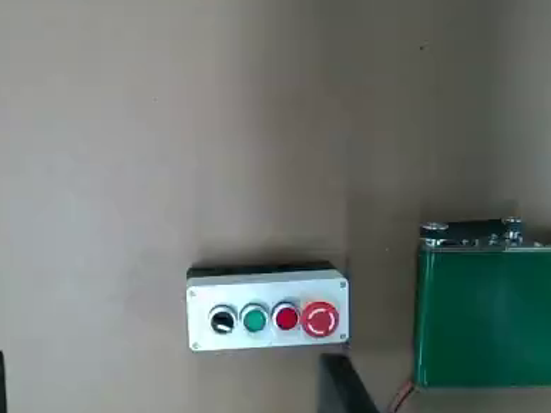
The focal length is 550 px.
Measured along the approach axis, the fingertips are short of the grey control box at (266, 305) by 41.0 cm.
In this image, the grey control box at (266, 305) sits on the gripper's right.
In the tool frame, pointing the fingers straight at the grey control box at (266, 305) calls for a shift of 7.7 cm right and 12.8 cm down.
